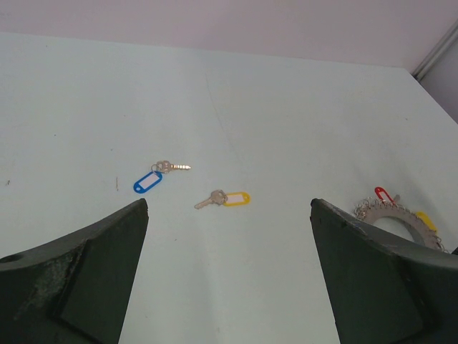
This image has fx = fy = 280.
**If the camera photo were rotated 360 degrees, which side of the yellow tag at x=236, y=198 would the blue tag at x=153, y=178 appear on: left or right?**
left

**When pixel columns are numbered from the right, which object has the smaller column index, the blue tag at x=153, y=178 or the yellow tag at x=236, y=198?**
the yellow tag

